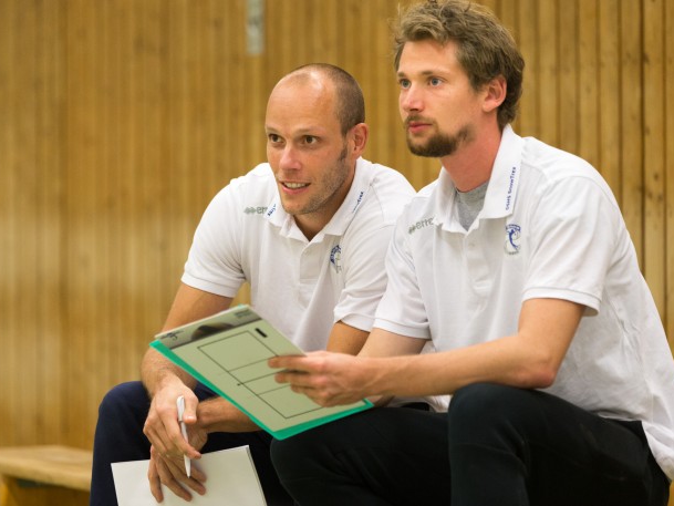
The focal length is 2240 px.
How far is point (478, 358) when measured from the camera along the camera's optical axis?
13.1ft

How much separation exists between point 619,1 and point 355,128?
236 cm

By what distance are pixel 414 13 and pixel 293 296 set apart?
3.81 feet

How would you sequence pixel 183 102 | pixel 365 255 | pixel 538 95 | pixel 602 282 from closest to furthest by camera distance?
1. pixel 602 282
2. pixel 365 255
3. pixel 538 95
4. pixel 183 102

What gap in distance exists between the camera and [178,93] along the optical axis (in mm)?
10171

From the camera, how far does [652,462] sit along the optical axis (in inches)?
169

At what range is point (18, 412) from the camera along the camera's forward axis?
37.6 ft

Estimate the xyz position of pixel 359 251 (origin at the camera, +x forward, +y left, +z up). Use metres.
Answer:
(5.29, -0.05, 0.00)

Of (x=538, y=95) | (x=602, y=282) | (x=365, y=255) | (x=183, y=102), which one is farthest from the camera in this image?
(x=183, y=102)

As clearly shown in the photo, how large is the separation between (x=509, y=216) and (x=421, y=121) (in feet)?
1.01

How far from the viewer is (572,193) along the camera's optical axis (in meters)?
4.27

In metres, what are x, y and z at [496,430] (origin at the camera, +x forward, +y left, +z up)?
(3.72, -0.26, -0.29)

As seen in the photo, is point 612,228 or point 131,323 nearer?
point 612,228

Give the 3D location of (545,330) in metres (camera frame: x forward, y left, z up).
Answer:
(4.02, -0.37, -0.14)

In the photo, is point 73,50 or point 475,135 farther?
point 73,50

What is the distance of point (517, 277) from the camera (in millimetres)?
4458

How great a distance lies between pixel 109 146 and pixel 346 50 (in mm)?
2038

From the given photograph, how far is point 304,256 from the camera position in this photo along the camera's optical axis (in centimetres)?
555

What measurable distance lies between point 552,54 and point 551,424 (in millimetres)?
4116

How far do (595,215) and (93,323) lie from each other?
684 cm

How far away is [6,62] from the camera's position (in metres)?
11.5

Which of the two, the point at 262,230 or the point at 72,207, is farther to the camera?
the point at 72,207

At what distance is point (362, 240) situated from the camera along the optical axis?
5297 millimetres
